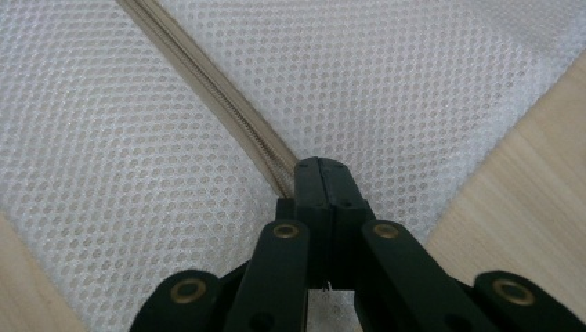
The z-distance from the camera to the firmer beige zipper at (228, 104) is 11.3 cm.
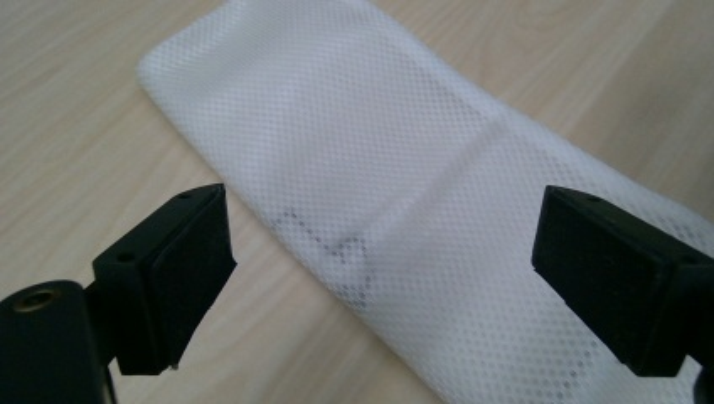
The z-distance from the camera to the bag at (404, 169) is 21.7 cm.
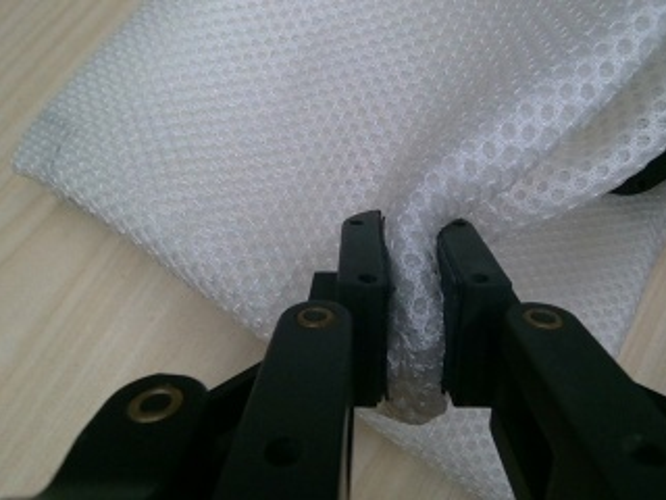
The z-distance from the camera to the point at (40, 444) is 15.1 cm.
